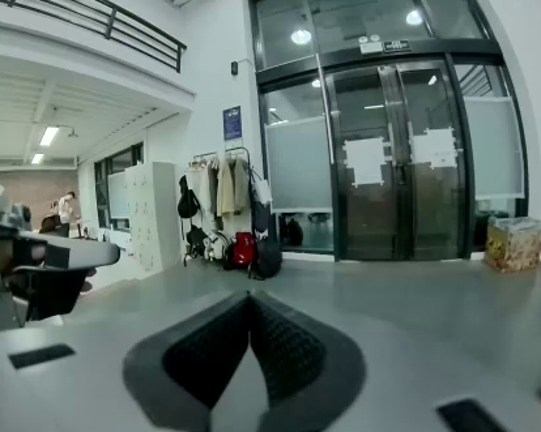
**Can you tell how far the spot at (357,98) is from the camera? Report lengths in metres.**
2.17

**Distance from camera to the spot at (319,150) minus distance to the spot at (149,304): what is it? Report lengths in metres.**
0.87

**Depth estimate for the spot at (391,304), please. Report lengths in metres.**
1.52

